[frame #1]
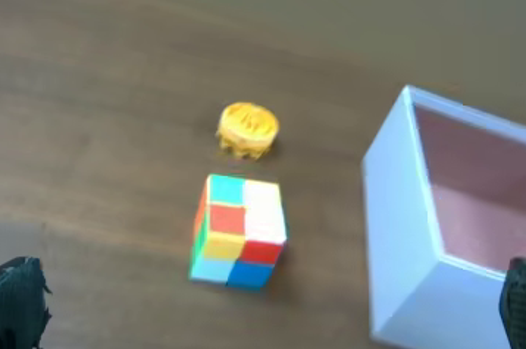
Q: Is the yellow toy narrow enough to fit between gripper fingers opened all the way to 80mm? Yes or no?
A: Yes.
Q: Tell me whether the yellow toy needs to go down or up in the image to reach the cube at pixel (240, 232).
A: down
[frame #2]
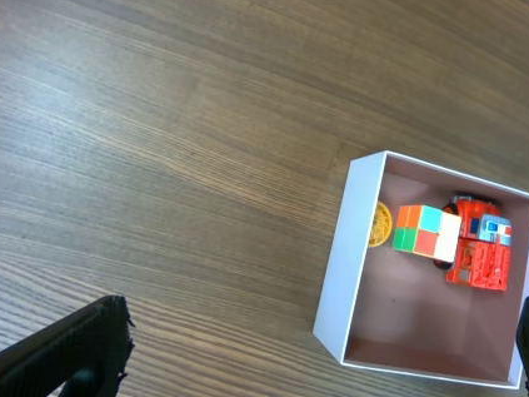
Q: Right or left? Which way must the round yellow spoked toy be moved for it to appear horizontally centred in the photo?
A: left
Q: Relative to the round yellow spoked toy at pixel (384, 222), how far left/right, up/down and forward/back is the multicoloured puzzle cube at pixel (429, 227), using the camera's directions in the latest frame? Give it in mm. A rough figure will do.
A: 42 right / 2 down / 30 back
